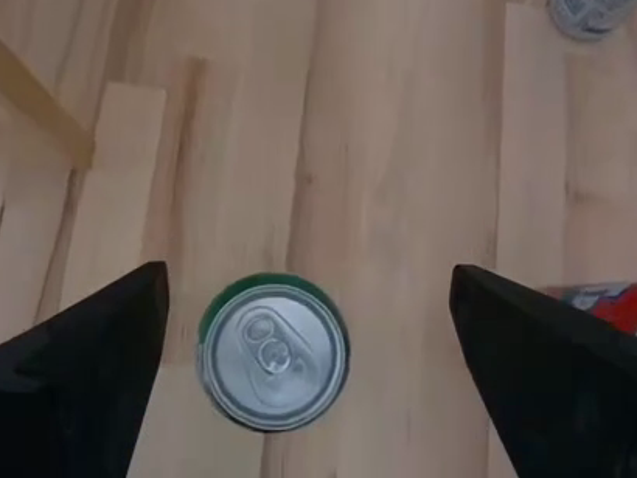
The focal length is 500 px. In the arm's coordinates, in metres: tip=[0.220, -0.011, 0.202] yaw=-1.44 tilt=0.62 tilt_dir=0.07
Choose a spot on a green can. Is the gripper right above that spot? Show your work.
Green can: at (274, 353)
Going straight down, the gripper lands at: (293, 316)
Gap right in the picture ≈ -0.008 m
Gap up in the picture ≈ -0.013 m
Picture right, in the arm's axes = (cos(yaw), sin(yaw)) = (cos(-1.44), sin(-1.44)) = (0.130, -0.991)
Picture up, in the arm's axes = (-sin(yaw), cos(yaw)) = (0.991, 0.130)
Move = gap right · picture right + gap up · picture up = -0.008 · (0.130, -0.991) + (-0.013) · (0.991, 0.130) = (-0.014, 0.006) m
New position = tip + move = (0.220, -0.011) + (-0.014, 0.006) = (0.206, -0.005) m
Distance to move = √((-0.014)² + 0.006²) = 0.015 m
Lined up (within 0.02 m)? 0.015 < 0.02, so yes
